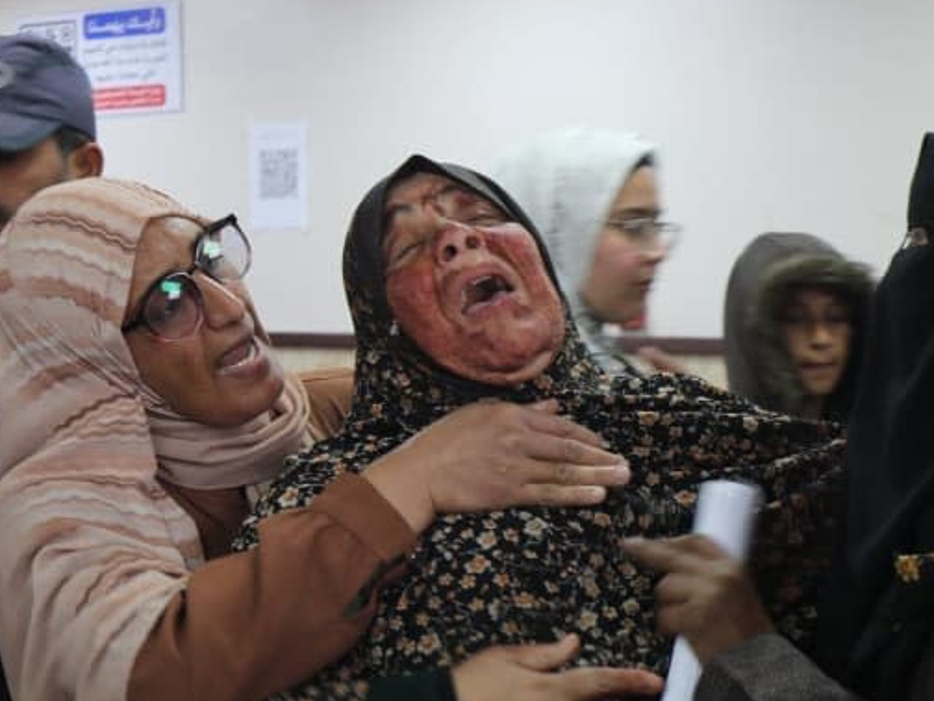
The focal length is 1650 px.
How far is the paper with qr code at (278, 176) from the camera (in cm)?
592.2
